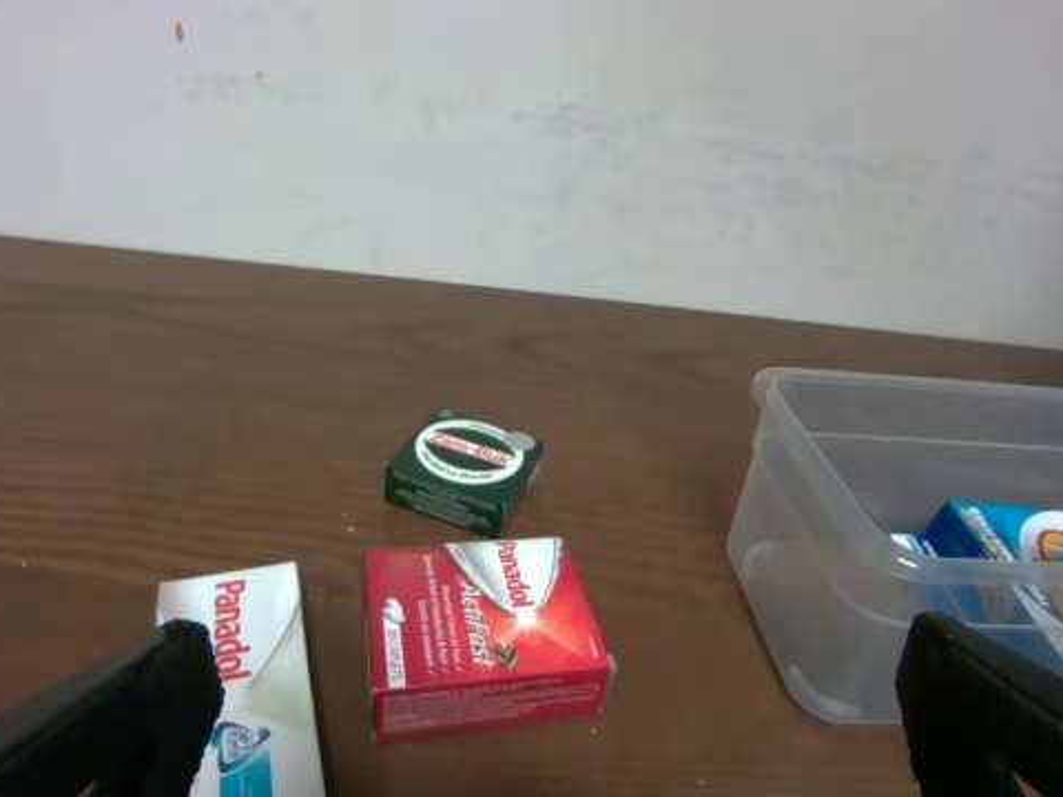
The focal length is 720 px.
Picture-wise, does getting the green box at pixel (459, 474) to the red box at pixel (488, 656) require moving it down or up?
down

Would the green box at pixel (459, 474) be too wide for fingers opened to 10 cm? (yes/no)
no

width of the red box at pixel (488, 656) more than 5.7 cm? (yes/no)
yes

